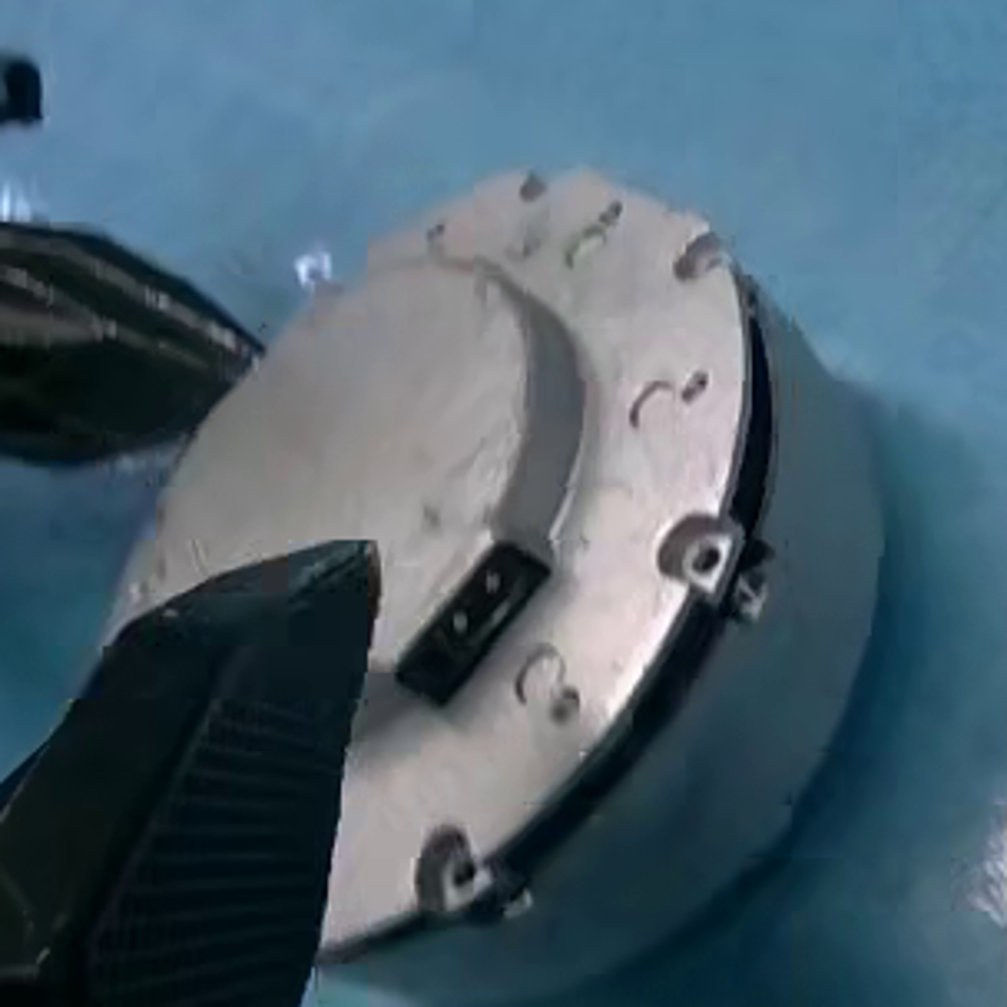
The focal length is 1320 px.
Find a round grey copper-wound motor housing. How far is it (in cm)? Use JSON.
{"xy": [601, 465], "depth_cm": 13.7}
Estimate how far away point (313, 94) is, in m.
0.289
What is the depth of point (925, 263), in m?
0.192
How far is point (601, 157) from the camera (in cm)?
23.8
